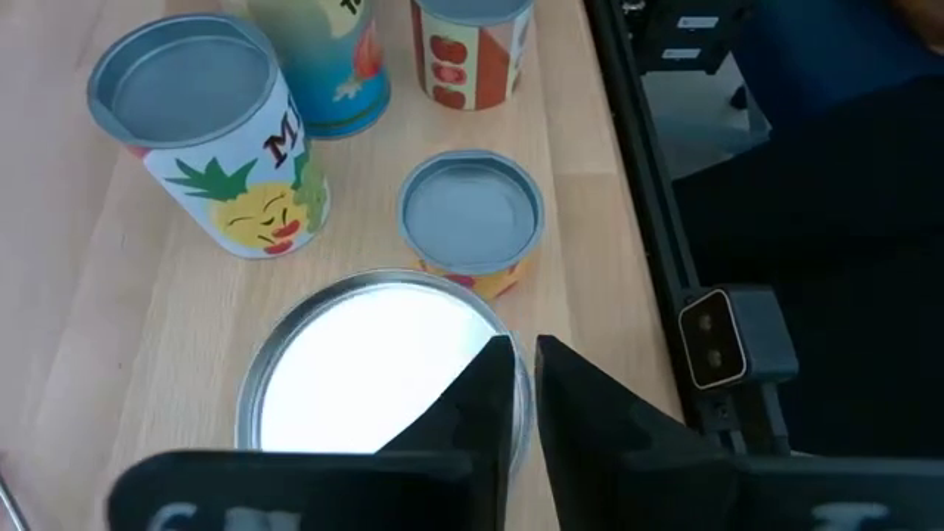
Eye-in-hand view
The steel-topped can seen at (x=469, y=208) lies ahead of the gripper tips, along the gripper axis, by 12 cm.
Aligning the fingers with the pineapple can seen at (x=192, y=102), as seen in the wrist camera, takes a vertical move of 5 cm up.
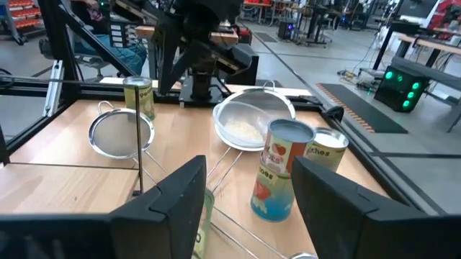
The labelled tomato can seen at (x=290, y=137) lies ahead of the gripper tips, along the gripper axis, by 19 cm.
